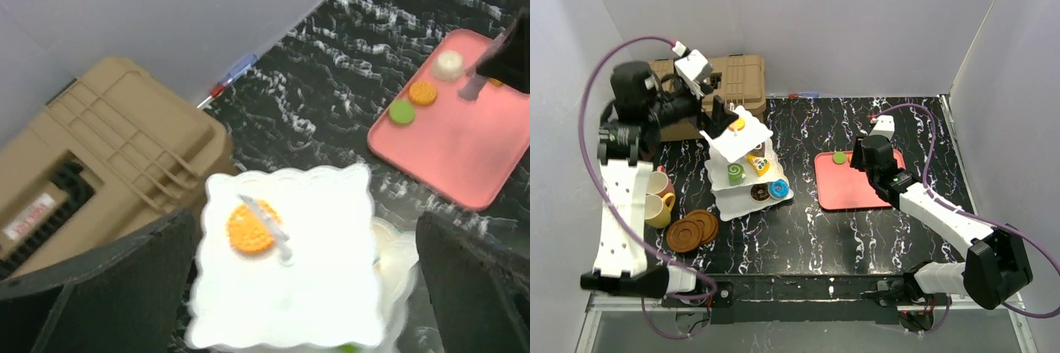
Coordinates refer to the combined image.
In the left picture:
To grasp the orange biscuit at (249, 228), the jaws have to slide left.
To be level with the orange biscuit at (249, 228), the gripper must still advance 8 centimeters.
